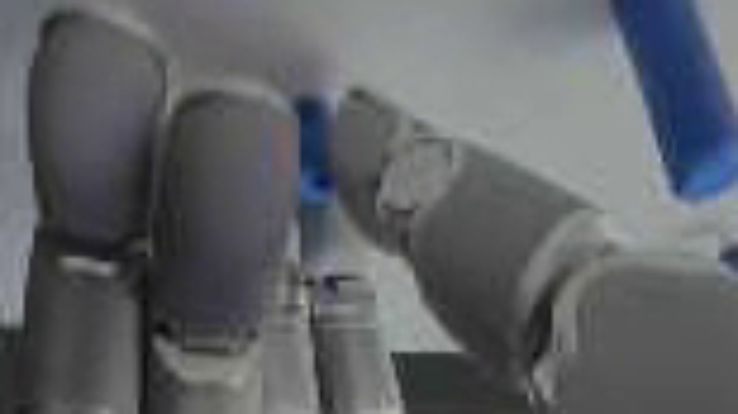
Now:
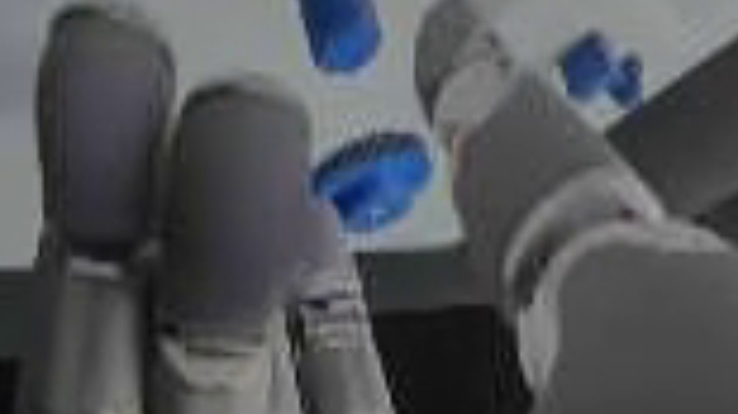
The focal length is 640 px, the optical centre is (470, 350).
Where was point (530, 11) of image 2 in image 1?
out of view
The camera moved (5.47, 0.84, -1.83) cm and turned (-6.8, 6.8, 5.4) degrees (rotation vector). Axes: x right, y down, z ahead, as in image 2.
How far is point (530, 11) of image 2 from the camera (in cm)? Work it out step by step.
In image 1: out of view, so can't triangulate
Estimated depth ≈ 22.5 cm
